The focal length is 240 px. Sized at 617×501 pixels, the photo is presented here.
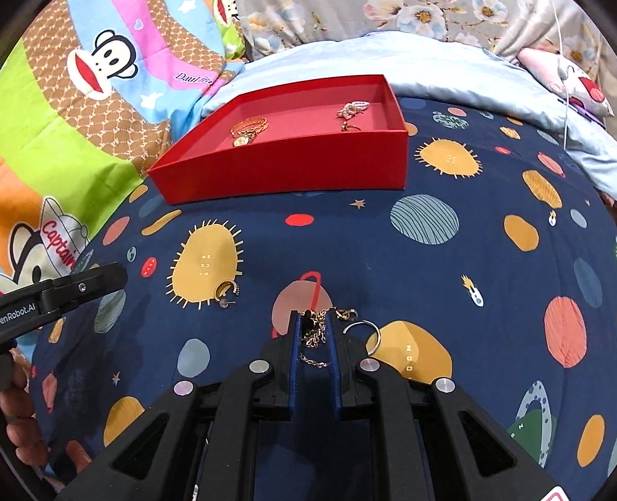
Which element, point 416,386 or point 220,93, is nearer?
point 416,386

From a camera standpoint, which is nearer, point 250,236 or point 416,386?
point 416,386

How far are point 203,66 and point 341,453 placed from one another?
0.799 meters

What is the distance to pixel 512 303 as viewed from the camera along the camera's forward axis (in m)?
0.104

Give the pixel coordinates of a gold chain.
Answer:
[316, 336]

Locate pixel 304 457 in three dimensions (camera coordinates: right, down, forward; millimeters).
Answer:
(-2, 94, 83)

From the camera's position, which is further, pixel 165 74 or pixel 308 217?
pixel 165 74

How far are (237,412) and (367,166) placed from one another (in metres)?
0.166

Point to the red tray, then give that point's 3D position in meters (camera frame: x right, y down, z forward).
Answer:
[287, 170], at (-0.016, -0.061, 0.182)

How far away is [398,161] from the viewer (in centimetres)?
15.8

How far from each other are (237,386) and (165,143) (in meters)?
0.451

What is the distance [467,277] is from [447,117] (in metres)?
0.269

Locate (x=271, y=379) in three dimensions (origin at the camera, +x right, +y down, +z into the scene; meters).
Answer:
(-0.012, 0.042, 0.072)

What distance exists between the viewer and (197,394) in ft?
0.195

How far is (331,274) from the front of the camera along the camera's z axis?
0.143 m

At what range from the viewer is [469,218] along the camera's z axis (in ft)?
0.489

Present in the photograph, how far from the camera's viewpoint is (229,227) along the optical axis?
176 mm

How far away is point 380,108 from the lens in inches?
11.81

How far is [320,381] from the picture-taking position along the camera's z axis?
10.7 centimetres
